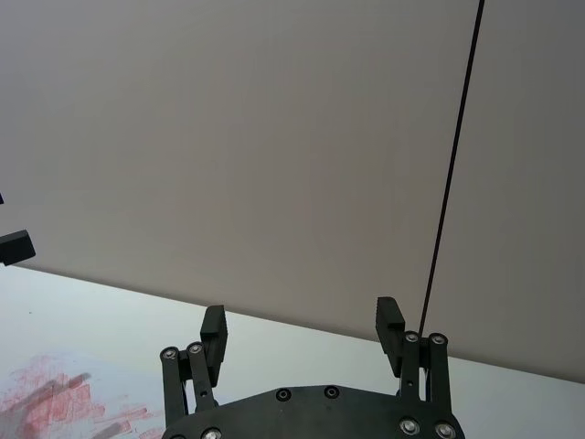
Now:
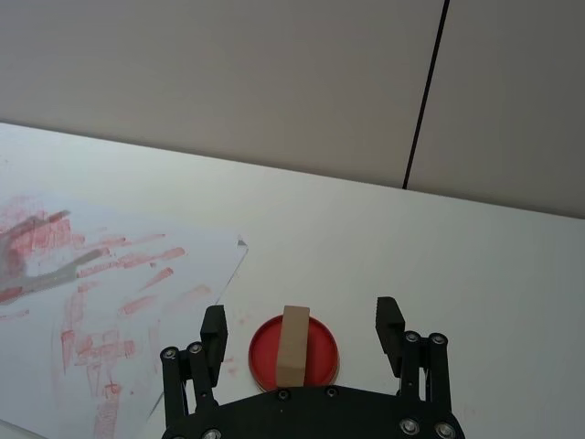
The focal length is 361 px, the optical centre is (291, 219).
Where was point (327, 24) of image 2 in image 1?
[343, 210]
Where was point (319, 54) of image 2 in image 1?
[336, 232]
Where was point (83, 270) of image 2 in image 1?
out of view
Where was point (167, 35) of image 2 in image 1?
[199, 207]
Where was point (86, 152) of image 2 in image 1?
[104, 303]
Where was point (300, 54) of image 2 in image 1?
[318, 231]
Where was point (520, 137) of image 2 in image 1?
[523, 312]
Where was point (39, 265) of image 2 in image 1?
out of view
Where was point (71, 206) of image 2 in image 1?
[86, 367]
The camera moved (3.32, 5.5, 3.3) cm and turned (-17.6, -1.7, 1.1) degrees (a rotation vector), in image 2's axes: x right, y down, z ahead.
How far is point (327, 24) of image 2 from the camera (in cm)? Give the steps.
Match in image 1: (343, 210)
Lens distortion: small
Without the rotation = (343, 210) rotated by (17.6, 1.7, -1.1) degrees = (356, 93)
Disparity in y = 93 - 24 = 69 px
Pixels from centre = 93 - 219 = -126 px
Depth = (focal length · move down - pixels from centre · move ahead) / disparity = (361 · 5.5 - (-126) · 3.3) / 69 = (1985.5 - (-415.8)) / 69 = 2401.3 / 69 = 34.8 cm
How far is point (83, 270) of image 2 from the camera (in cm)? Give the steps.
Match in image 1: out of view, so can't triangulate
Depth ≈ 33.6 cm
